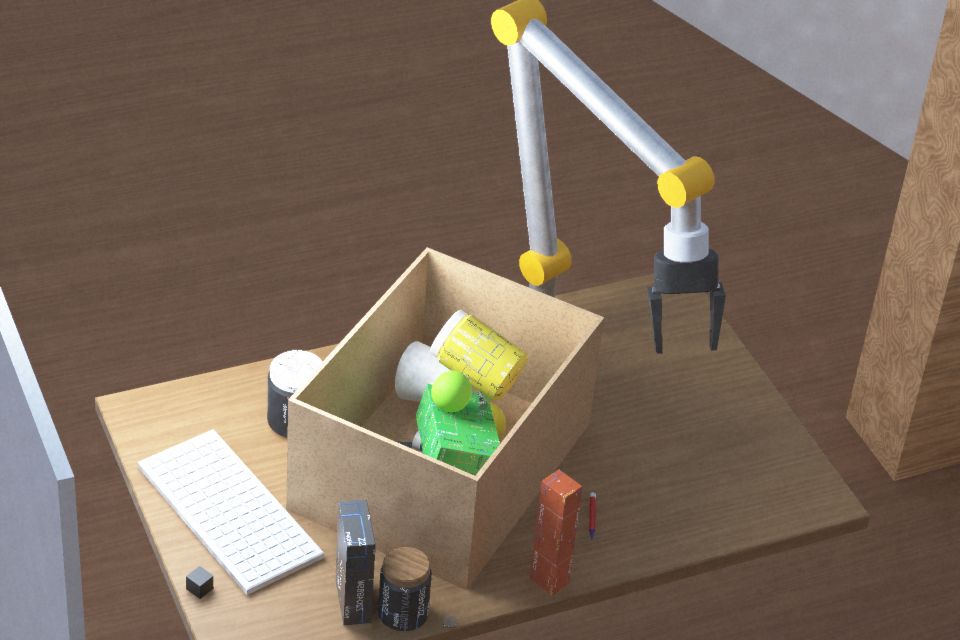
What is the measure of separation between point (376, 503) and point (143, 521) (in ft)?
1.173

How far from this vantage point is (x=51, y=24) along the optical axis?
19.076 feet

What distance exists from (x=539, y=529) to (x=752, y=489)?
0.409 meters

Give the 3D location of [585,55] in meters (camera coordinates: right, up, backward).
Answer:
(0.278, 0.698, -5.880)

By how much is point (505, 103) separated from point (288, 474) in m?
2.622

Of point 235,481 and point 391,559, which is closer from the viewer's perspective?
point 391,559

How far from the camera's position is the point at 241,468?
3.292 meters

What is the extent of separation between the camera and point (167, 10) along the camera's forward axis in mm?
5901

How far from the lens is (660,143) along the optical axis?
3.212 meters

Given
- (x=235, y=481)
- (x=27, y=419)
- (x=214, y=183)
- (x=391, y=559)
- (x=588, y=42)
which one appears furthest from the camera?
(x=588, y=42)

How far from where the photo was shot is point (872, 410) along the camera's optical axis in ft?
15.643

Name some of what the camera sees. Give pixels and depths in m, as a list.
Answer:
- block (199, 582): 3.104 m
- jar (404, 589): 3.039 m

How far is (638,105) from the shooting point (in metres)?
5.726

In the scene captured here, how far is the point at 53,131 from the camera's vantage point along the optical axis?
546.8 cm

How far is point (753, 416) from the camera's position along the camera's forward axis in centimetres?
348.0

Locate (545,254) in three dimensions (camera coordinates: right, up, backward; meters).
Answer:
(0.102, 0.102, -3.465)

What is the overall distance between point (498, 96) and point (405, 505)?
107.25 inches

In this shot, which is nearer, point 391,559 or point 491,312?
point 391,559
